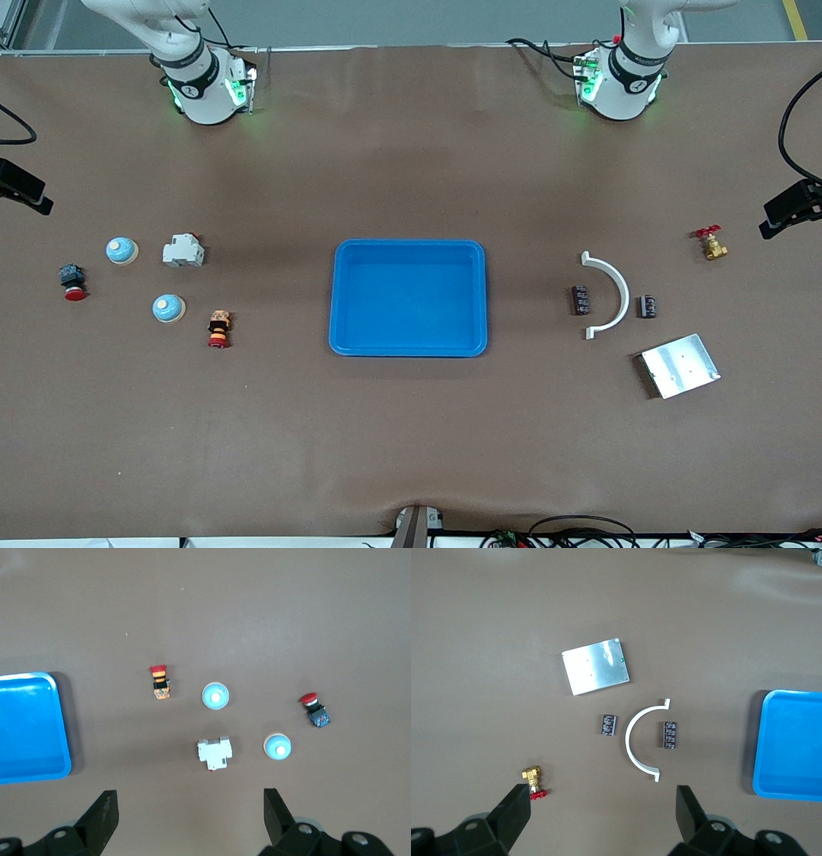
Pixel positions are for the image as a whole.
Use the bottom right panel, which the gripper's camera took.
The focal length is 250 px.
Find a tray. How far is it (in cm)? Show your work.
Pixel: (791, 744)
Edges: (786, 799), (793, 691)
Span in pixels = √((793 - 786)² + (799 - 691)²) = 108 px
True span ≈ 25.9 cm
Distance = focal length × true span / span in pixels = 250 × 25.9 / 108 = 60.0 cm
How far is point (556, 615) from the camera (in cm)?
57.9
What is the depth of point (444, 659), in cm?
58.0
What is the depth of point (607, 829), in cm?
62.2
